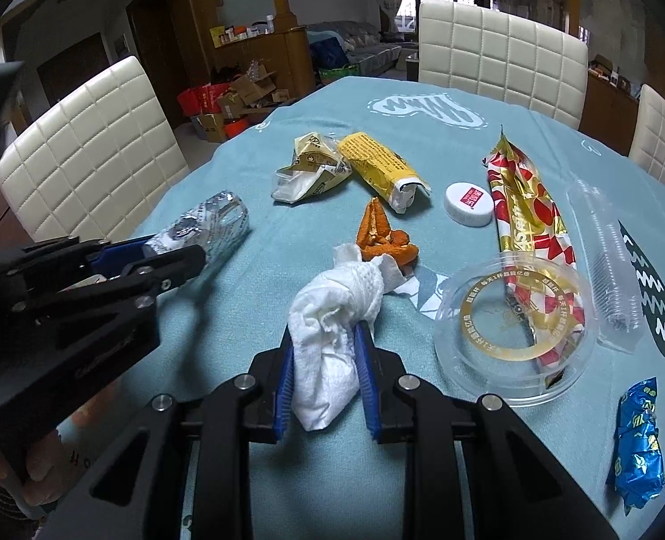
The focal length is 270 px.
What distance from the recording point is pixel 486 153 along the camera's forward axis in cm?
23.4

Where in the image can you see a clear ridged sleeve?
(608, 257)

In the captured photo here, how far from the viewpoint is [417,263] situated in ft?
0.527

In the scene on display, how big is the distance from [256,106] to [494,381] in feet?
7.801

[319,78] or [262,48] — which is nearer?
[262,48]

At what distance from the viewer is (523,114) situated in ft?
1.044

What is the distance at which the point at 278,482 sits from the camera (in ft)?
0.308

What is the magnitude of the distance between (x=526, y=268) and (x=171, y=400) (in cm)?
16.8

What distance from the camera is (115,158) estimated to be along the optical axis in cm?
39.3

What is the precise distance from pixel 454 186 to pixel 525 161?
74 mm

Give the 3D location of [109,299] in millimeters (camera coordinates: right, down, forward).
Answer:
(-79, 11, 73)

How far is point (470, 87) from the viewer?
441 millimetres

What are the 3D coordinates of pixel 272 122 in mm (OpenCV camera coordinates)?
(-79, -196, 321)

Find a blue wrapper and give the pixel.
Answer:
(639, 448)

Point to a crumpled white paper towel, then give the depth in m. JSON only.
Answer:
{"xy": [337, 310], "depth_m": 0.114}

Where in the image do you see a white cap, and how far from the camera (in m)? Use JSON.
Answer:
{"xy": [468, 203], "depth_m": 0.173}

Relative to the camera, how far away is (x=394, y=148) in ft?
0.809

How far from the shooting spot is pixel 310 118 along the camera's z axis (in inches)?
11.89

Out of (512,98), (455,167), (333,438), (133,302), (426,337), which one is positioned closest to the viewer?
(133,302)

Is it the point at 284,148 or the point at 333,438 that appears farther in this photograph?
the point at 284,148

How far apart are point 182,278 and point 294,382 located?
0.246 feet

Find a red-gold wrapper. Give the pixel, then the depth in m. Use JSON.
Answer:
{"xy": [528, 221], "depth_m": 0.159}

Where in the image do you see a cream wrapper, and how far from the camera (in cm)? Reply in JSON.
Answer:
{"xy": [310, 168], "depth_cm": 19.7}
